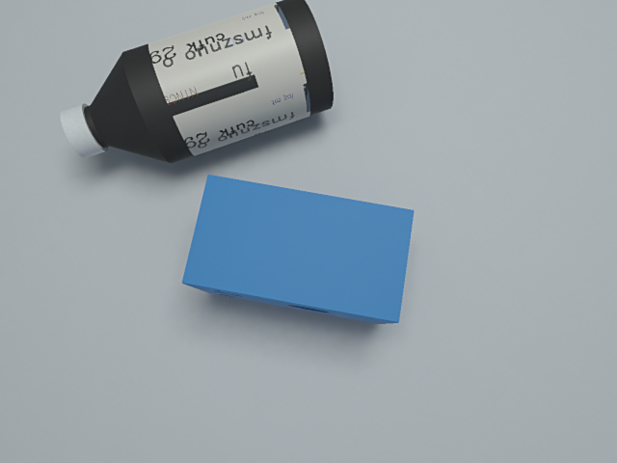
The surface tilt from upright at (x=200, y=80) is 69°.
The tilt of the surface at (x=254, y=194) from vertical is 90°.
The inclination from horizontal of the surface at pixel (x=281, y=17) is 12°.
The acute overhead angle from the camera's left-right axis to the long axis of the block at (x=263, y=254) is 10°.
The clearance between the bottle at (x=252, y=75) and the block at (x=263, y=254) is 0.029 m.
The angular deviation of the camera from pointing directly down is 12°.
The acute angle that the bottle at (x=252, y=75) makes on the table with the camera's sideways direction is 21°.
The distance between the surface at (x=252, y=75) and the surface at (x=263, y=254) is 0.100 m.
